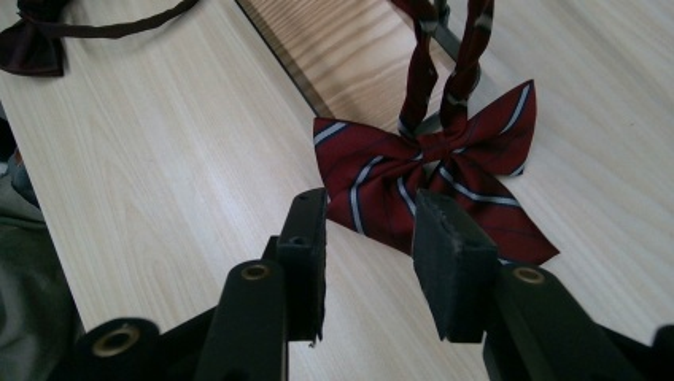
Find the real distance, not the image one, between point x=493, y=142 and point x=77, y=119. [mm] roughly 324mm
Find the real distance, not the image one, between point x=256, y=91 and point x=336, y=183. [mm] roughly 110mm
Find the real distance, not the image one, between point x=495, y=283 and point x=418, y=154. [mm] roughly 130mm
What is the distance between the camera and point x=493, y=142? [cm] roughly 20.1cm
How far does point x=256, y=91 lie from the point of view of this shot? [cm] roughly 26.4cm
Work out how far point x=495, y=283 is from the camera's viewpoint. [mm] roughly 70mm
